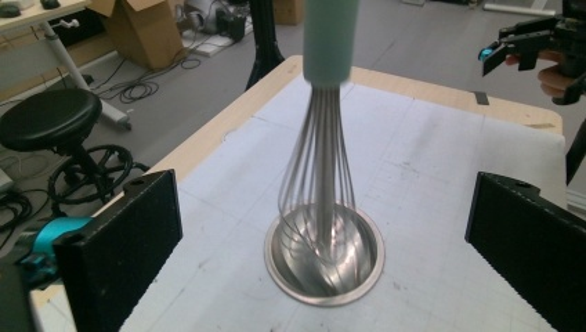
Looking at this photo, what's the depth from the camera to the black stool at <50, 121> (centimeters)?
approx. 95.8 centimeters
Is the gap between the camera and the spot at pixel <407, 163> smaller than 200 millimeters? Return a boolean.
false
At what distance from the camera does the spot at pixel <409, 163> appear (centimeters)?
approx. 46.9 centimeters
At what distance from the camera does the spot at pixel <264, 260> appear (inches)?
approx. 14.5 inches
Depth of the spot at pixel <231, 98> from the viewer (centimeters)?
approx. 174.0 centimeters
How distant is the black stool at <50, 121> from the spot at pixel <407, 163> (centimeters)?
approx. 108.7 centimeters
